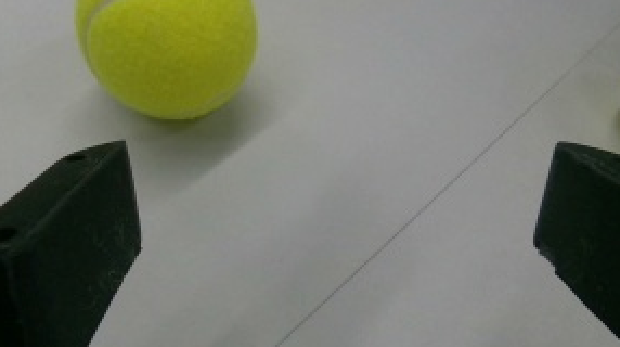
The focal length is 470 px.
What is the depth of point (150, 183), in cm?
18.2
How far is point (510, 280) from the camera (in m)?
0.179
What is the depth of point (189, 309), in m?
0.158
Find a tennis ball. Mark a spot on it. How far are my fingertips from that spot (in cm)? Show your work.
Where the fingertips would meet: pixel (328, 185), depth ≈ 10.8 cm
Tennis ball: pixel (165, 20), depth ≈ 15.0 cm
Ahead = object depth − fingertip depth = 15.0 − 10.8 = 4.2 cm
Right of the fingertips ≈ -5.0 cm
Down from the fingertips ≈ -5.5 cm
Straight-line distance = √(ahead² + right² + down²) = √(4.2² + (-5.0)² + (-5.5)²) = 8.5 cm
